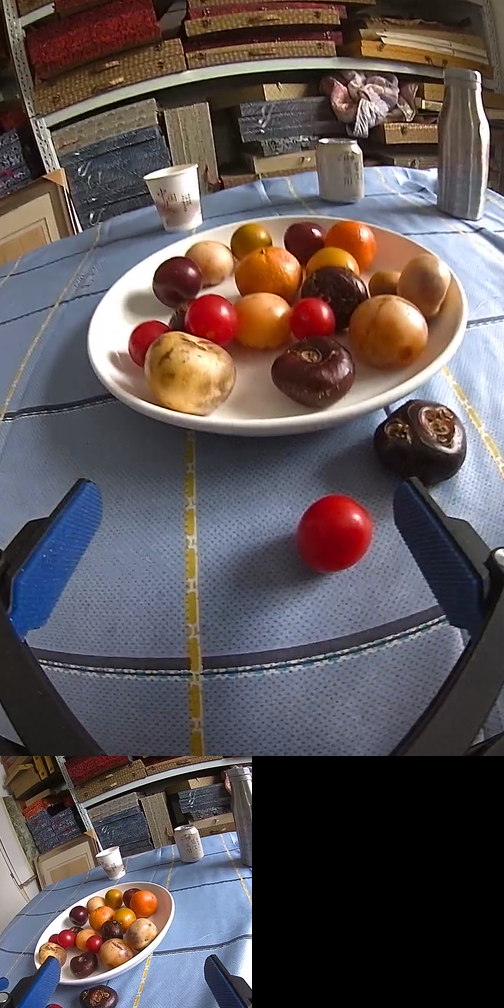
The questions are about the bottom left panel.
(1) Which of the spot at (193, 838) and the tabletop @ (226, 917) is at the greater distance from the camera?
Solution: the spot at (193, 838)
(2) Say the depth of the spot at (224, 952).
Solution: approx. 205mm
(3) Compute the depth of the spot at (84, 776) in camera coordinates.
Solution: approx. 1181mm
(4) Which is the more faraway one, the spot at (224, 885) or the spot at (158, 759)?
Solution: the spot at (158, 759)
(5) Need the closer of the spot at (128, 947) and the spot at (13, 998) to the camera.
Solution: the spot at (13, 998)
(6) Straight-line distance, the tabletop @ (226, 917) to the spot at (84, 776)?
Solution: approx. 1286mm
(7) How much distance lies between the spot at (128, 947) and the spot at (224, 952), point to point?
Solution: approx. 123mm
